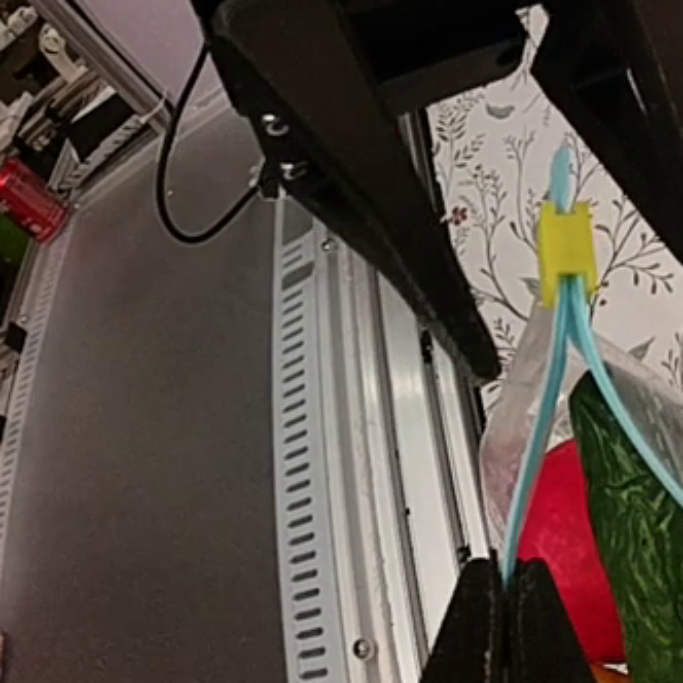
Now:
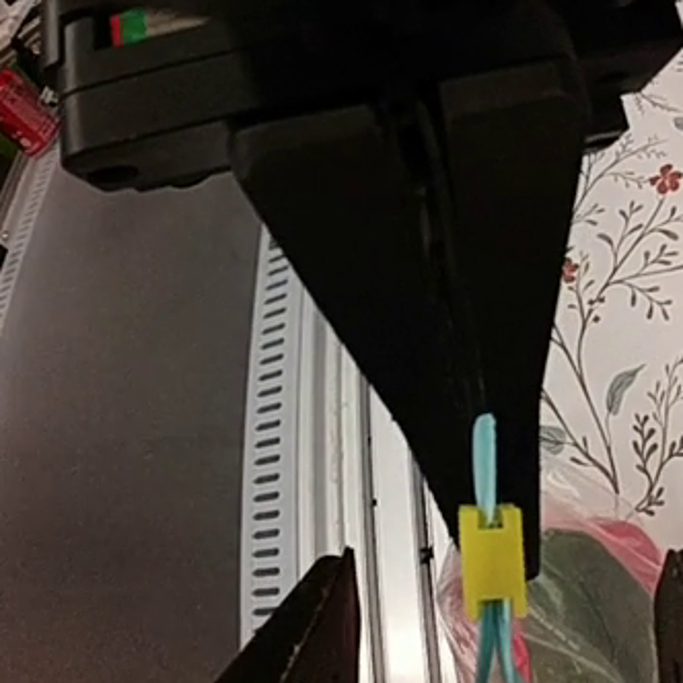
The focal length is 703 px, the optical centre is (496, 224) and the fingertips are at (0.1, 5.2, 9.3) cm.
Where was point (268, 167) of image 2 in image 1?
[244, 23]
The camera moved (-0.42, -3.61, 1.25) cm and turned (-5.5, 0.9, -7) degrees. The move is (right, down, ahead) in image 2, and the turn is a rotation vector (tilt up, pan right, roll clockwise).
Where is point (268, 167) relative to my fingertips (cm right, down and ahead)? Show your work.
Same point in image 1: (244, 23)
Lens distortion: large, but it mostly cancels out here
Corrected for the turn = (244, 23) rotated by (5.5, -0.9, 7) degrees = (254, -85)
Disparity in y = -85 - 167 = -252 px
Pixels from centre = -85 - 224 = -309 px
Depth = (focal length * move down - pixels from centre * move ahead) / disparity = (703 * (-3.61) - (-309) * 1.25) / (-252) = (-2537.83 - (-386.25)) / (-252) = -2151.58 / (-252) = 8.5 cm
Right of the camera = (x - centre x) * depth / focal length = (268 - 496) * 8.5 / 703 = -2.8 cm
Down from the camera = (y - centre y) * depth / focal length = (167 - 224) * 8.5 / 703 = -0.7 cm
Offset = (right, down, depth) - fingertips = (-2.8, -0.7, 8.5) - (0.1, 5.2, 9.3) = (-2.9, -5.9, -0.8) cm
Would closing now pinch that exact spot? no
